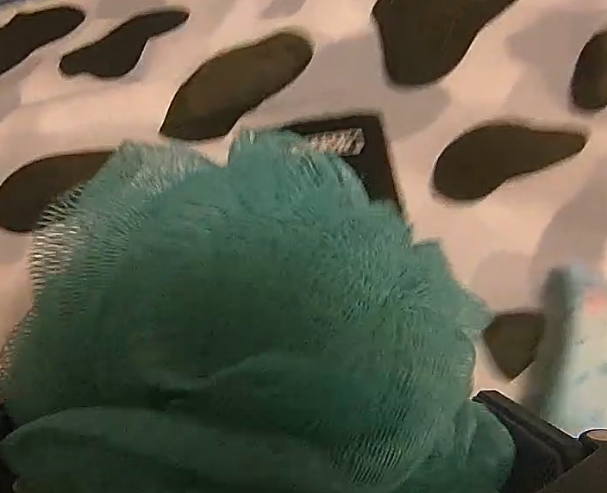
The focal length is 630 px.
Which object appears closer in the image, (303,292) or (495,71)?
(303,292)

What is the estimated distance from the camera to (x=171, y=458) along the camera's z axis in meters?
0.085

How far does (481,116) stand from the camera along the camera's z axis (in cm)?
25.7

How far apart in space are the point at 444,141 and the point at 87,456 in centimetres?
20.2

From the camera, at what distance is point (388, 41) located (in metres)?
0.303

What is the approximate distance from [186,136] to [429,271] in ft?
0.646

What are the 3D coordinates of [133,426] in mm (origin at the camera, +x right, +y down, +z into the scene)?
(-24, 25, 86)

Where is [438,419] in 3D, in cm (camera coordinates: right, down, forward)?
(2.0, 2.5, 9.2)

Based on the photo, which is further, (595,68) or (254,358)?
(595,68)

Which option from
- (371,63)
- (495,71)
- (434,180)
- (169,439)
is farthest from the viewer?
(371,63)

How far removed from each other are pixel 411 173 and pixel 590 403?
12.0 cm

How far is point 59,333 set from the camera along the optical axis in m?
0.098

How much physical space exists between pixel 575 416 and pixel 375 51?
0.668 ft

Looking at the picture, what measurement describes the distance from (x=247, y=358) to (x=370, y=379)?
0.017 m

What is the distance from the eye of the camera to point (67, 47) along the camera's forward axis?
0.349m

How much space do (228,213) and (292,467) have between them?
38 millimetres

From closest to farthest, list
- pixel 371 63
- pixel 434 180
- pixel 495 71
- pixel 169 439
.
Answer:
pixel 169 439, pixel 434 180, pixel 495 71, pixel 371 63

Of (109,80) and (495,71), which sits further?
(109,80)

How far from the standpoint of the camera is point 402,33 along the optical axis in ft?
0.993

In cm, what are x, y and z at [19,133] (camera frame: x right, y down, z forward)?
(-13.6, -5.5, 28.7)

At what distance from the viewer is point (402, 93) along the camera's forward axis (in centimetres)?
27.9

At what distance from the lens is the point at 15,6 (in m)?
0.422

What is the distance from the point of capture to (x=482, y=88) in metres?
0.268
